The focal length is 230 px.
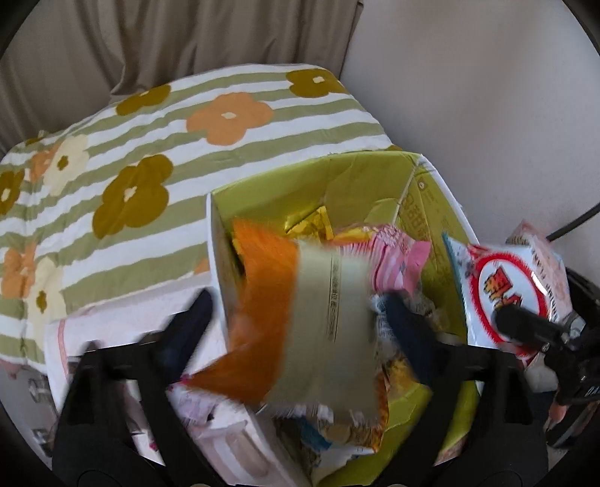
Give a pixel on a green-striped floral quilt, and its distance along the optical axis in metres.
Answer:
(149,149), 0.600 metres

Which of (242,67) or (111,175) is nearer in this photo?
(111,175)

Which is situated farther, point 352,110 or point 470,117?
point 352,110

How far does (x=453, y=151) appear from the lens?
66.2 cm

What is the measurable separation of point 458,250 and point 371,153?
14.8cm

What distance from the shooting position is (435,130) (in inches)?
27.71

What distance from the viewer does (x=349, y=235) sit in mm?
235

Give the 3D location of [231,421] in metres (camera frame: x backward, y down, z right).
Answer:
(-0.201, 0.236, -0.084)

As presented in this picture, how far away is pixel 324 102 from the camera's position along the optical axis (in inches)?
30.57

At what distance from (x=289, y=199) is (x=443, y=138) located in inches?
29.84

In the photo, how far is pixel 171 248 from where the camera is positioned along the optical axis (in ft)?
1.57

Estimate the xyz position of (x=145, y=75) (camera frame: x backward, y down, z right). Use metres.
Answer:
(-0.744, -0.754, -0.758)

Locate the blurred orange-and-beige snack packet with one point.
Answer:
(300, 321)

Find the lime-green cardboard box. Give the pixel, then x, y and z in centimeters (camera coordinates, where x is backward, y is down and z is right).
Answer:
(423,209), at (-26.8, -2.5, 15.9)

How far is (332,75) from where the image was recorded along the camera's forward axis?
899 mm

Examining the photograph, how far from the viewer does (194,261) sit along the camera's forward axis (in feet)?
1.54

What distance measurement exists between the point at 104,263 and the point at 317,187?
549mm

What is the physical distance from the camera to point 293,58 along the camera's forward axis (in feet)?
3.41

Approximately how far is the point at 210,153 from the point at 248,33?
0.76 metres

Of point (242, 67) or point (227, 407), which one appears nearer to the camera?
point (227, 407)
